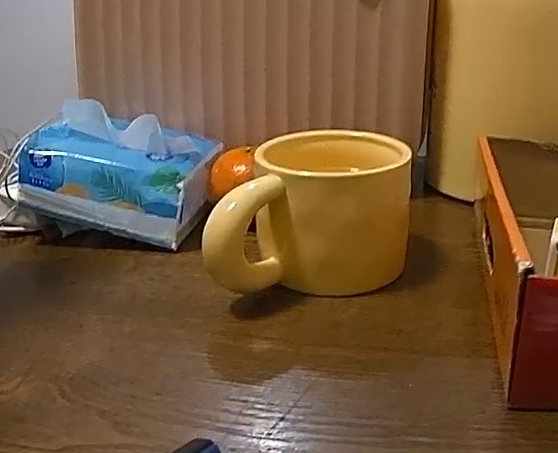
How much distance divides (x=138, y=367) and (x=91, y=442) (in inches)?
2.30

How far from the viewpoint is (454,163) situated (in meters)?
0.506

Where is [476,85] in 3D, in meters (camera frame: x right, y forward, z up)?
(0.152, 0.476, 0.114)

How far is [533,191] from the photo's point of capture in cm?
44.5

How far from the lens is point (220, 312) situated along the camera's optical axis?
36.5 centimetres

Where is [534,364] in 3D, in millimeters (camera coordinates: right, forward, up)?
(109, 251, -59)

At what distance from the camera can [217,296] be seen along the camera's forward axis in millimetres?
382

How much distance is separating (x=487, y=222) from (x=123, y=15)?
345mm

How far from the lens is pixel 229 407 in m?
0.285

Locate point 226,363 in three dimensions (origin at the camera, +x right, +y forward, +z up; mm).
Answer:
(-28, 317, -69)

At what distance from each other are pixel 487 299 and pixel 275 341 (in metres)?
0.127

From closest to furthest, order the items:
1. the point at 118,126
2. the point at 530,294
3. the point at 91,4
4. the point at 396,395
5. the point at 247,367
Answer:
the point at 530,294 < the point at 396,395 < the point at 247,367 < the point at 118,126 < the point at 91,4

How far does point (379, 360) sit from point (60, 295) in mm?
213

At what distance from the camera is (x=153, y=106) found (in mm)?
531

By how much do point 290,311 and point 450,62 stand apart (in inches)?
10.06

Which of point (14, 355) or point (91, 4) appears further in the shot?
point (91, 4)

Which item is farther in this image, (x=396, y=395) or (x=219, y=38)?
(x=219, y=38)

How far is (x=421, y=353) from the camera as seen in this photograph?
0.315 metres

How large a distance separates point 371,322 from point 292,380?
0.066 metres

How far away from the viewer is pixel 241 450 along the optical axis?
25.6cm

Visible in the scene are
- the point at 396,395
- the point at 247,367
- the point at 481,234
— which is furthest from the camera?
the point at 481,234

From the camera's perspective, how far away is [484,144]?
0.411 meters
